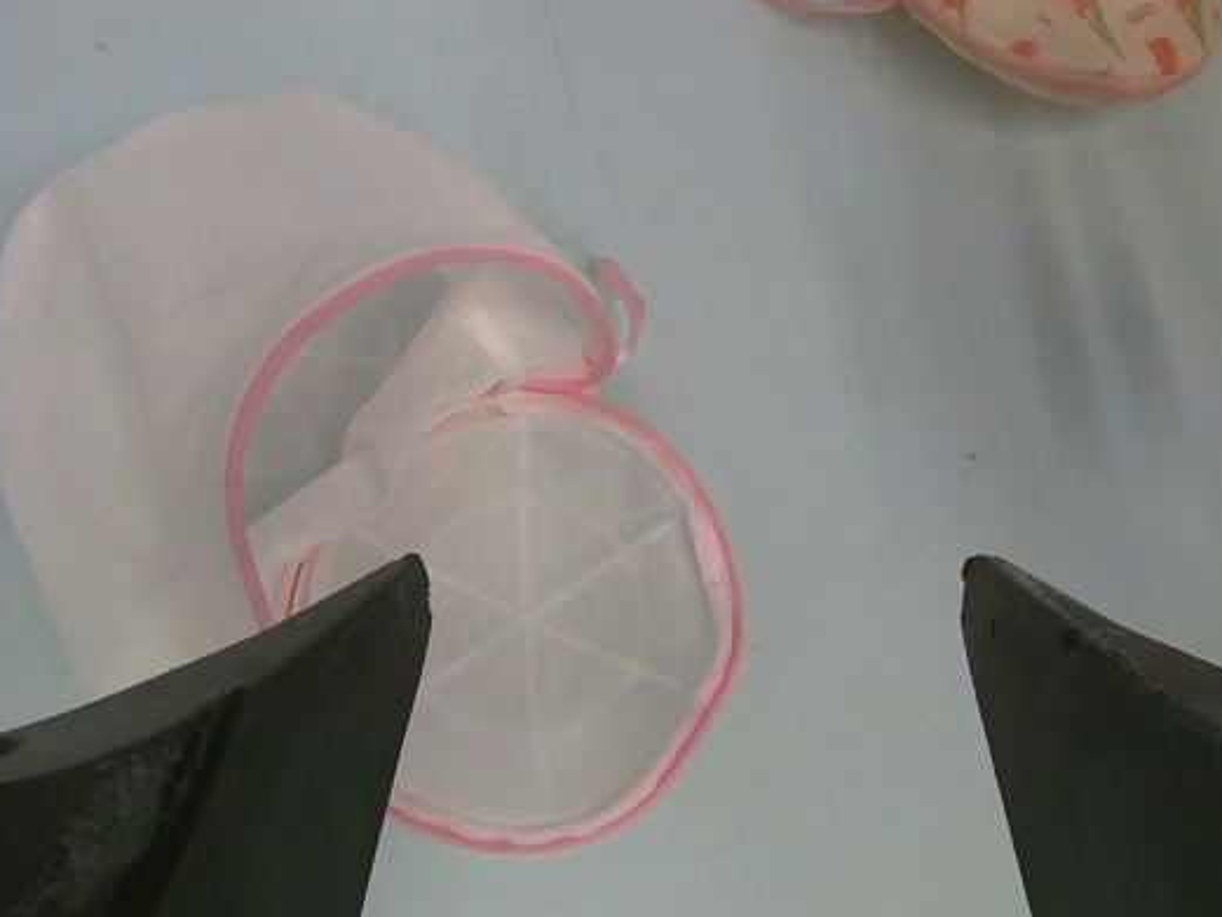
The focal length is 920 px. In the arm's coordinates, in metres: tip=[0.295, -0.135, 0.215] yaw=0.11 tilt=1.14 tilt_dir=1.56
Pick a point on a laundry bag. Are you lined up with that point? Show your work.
Laundry bag: pixel (1077, 1)
Where the gripper would land if lowered straight down: (569, 652)
Error right in the picture ≈ 0.212 m
Error up in the picture ≈ 0.280 m
Picture right, in the arm's axes = (cos(yaw), sin(yaw)) = (cos(0.11), sin(0.11)) = (0.994, 0.110)
Picture up, in the arm's axes = (-sin(yaw), cos(yaw)) = (-0.110, 0.994)
Move = error right × picture right + error up × picture up = 0.212 × (0.994, 0.110) + 0.280 × (-0.110, 0.994) = (0.180, 0.302) m
Goal = tip + move = (0.295, -0.135) + (0.180, 0.302) = (0.475, 0.167) m
Distance to move = √(0.180² + 0.302²) = 0.352 m
Lined up (within 0.02 m)? 0.352 ≥ 0.02, so no
